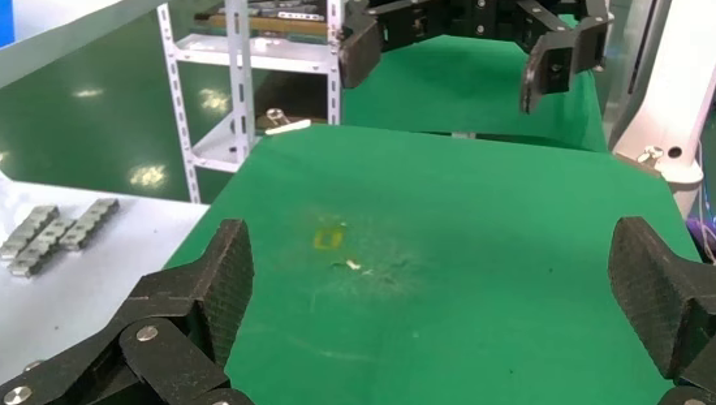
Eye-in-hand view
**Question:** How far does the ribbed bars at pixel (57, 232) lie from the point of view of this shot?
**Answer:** around 841 mm

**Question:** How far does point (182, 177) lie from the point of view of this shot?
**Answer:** around 2412 mm

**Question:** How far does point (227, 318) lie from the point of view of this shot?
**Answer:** around 134 mm

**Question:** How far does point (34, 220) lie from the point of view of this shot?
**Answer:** around 854 mm

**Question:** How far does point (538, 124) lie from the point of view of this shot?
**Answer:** around 1421 mm

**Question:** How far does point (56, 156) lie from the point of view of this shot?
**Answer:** around 2541 mm

